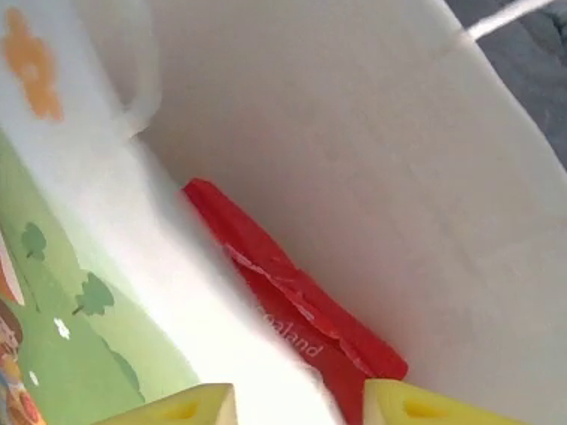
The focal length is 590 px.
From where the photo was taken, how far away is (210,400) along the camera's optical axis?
8.3 centimetres

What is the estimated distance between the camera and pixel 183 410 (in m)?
0.08

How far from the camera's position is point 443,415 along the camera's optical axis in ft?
0.25

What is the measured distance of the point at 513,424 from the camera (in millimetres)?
74

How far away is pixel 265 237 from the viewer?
9.64 inches

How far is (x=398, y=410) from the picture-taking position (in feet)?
0.26

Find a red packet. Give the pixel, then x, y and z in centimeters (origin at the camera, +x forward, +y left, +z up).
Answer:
(298, 304), at (23.6, -0.6, -3.7)

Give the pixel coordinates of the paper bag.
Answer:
(401, 133)

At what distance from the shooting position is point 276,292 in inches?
9.25
